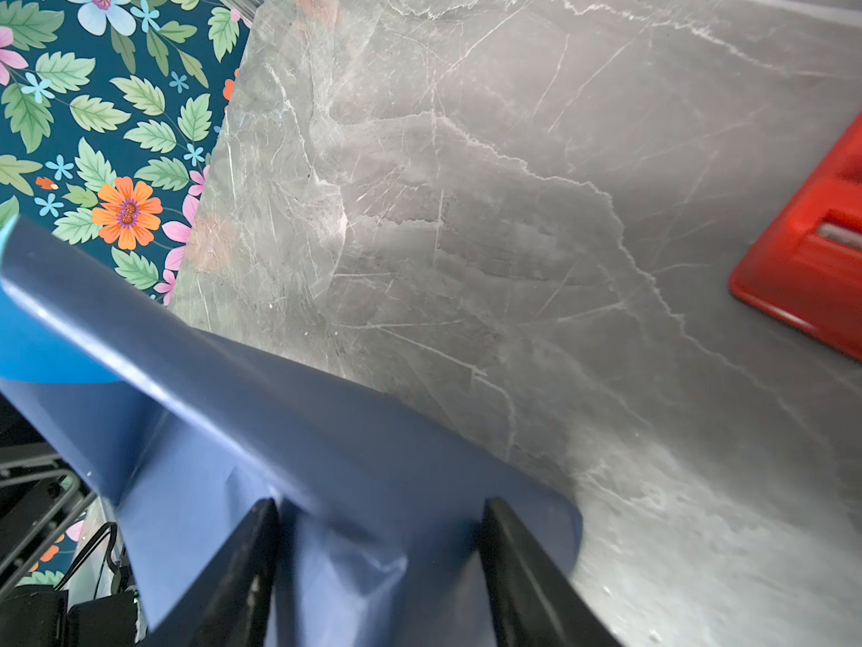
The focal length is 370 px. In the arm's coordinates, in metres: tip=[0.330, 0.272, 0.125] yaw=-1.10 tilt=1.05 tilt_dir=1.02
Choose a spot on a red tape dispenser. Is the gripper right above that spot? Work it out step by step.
Red tape dispenser: pixel (806, 274)
Spot straight below the gripper: (375, 516)
Error right in the image ≈ 0.097 m
Error up in the image ≈ 0.055 m
Image right, in the arm's axes = (cos(yaw), sin(yaw)) = (cos(-1.10), sin(-1.10)) = (0.454, -0.891)
Image up, in the arm's axes = (-sin(yaw), cos(yaw)) = (0.891, 0.454)
Move = error right * image right + error up * image up = 0.097 * (0.454, -0.891) + 0.055 * (0.891, 0.454) = (0.093, -0.061) m
New position = tip + move = (0.330, 0.272) + (0.093, -0.061) = (0.423, 0.211) m
Length of the move = sqrt(0.093^2 + (-0.061)^2) = 0.111 m
Lined up (within 0.02 m)? 0.111 >= 0.02, so no
